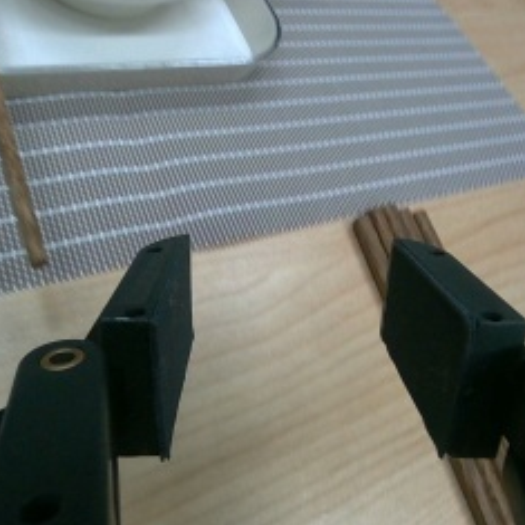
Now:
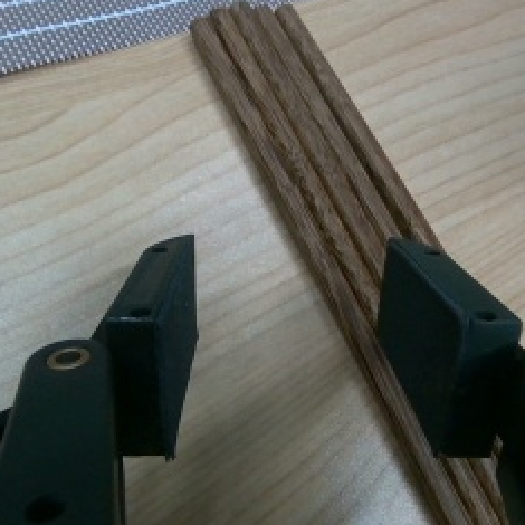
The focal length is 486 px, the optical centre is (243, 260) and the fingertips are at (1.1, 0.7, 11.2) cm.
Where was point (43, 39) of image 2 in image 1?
[251, 213]
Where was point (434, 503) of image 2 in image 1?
out of view
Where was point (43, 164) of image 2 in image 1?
[254, 320]
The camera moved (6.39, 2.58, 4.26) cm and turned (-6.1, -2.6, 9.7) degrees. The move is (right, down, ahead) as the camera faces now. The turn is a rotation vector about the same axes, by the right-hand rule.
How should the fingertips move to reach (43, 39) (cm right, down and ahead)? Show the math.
Same point in image 1: (251, 213)
Lens distortion: small
Corrected for the turn = (251, 213) rotated by (6.1, 2.6, -9.7) degrees = (261, 158)
Shift in x = 261 − 43 = 218 px
Pixels from centre = 261 − 243 = 18 px
Depth = (focal length × move right − pixels from centre × move ahead) / shift = (486 × 6.39 − 18 × 4.26) / 218 = (3105.54 − 76.68) / 218 = 3028.86 / 218 = 13.9 cm
Right of the camera = (x − centre x) × depth / focal length = (43 − 243) × 13.9 / 486 = -5.7 cm
Down from the camera = (y − centre y) × depth / focal length = (39 − 260) × 13.9 / 486 = -6.3 cm
Offset = (right, down, depth) − fingertips = (-5.7, -6.3, 13.9) − (1.1, 0.7, 11.2) = (-6.8, -7.0, 2.7) cm
Between the fingers? no
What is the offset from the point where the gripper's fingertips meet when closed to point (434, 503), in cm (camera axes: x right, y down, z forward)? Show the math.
Same point in image 1: out of view, so can't triangulate
Depth ≈ 10.3 cm
Right of the camera = (x − centre x) × depth / focal length = (434 − 243) × 10.3 / 486 = 4.0 cm
Down from the camera = (y − centre y) × depth / focal length = (503 − 260) × 10.3 / 486 = 5.2 cm
Offset = (right, down, depth) − fingertips = (4.0, 5.2, 10.3) − (1.1, 0.7, 11.2) = (2.9, 4.5, -0.9) cm
Between the fingers? no
